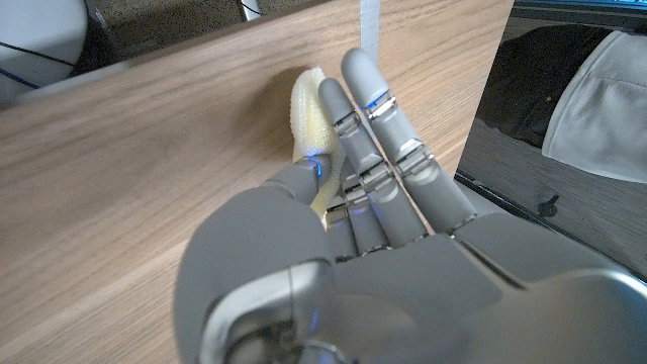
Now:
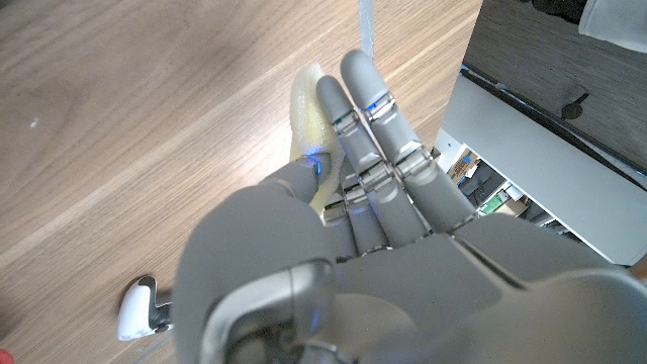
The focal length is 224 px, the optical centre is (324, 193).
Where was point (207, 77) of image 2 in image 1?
[184, 208]
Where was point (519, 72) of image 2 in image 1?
[492, 172]
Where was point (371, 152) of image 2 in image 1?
moved
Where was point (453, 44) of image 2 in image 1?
[446, 163]
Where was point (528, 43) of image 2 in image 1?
[496, 150]
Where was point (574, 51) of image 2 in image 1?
[537, 159]
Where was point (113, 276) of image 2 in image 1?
out of view
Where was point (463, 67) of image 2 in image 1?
hidden
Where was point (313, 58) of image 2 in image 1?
hidden
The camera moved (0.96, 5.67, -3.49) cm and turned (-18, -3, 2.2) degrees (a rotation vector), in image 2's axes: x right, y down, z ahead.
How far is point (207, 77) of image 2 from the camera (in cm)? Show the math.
Match in image 1: (184, 208)
Lens distortion: small, but non-square pixels can throw off triangulation
Depth by eye ≈ 20.0 cm
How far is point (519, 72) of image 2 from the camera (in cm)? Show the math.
Match in image 1: (492, 172)
Lens distortion: small, but non-square pixels can throw off triangulation
Depth by eye ≈ 143.9 cm
